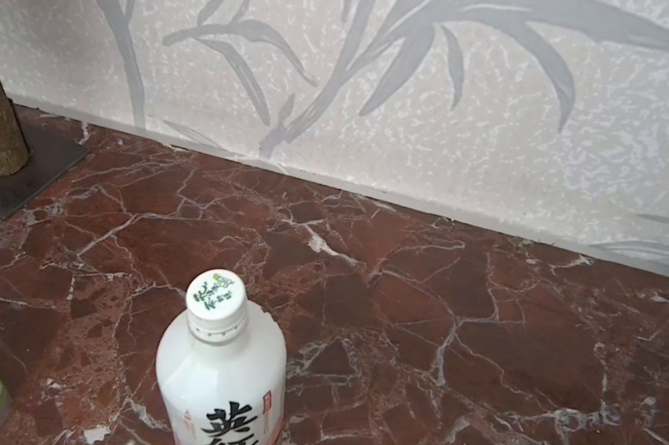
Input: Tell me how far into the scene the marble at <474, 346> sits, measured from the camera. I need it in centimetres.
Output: 49.7
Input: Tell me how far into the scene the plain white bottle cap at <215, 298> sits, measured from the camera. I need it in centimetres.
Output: 23.7
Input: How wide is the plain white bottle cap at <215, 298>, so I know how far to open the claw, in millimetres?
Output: 29
